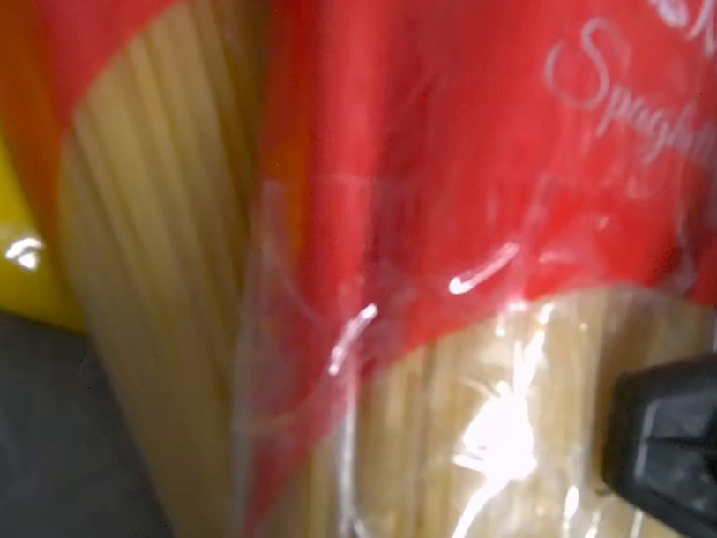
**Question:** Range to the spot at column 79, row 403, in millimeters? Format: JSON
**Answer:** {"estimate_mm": 98}

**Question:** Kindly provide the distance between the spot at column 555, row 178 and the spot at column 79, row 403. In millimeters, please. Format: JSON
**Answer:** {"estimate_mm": 79}

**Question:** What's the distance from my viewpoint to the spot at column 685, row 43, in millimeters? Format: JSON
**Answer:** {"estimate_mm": 70}

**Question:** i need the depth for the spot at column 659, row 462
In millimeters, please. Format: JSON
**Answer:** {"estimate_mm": 65}

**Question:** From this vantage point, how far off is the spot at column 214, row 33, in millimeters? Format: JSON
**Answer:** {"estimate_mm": 70}

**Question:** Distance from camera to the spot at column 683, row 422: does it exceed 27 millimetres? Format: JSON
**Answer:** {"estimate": true}

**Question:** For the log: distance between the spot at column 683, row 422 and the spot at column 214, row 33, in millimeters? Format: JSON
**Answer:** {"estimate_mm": 67}

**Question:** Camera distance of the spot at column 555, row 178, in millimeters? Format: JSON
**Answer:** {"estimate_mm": 62}

